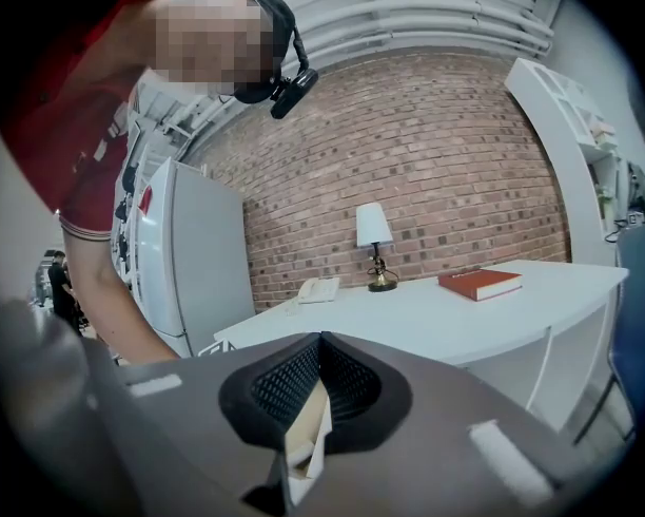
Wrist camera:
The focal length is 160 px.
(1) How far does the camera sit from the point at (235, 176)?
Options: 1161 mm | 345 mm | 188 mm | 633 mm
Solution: 1161 mm
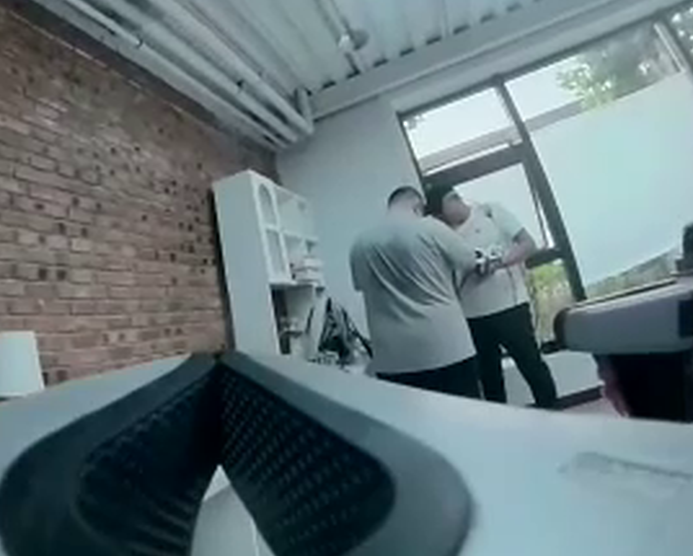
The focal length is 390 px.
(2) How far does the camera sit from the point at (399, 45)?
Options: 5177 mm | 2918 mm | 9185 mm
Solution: 2918 mm
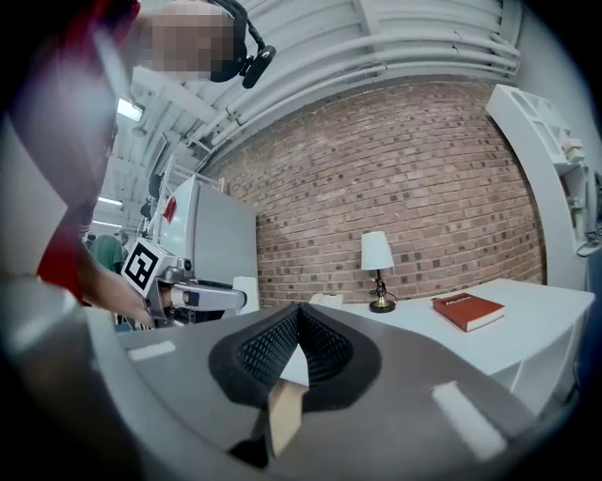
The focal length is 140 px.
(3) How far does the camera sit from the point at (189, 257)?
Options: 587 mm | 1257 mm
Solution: 587 mm
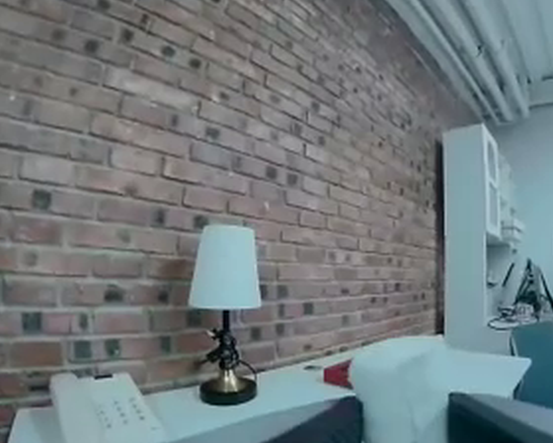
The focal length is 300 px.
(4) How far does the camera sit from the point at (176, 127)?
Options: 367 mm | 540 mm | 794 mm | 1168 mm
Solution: 794 mm
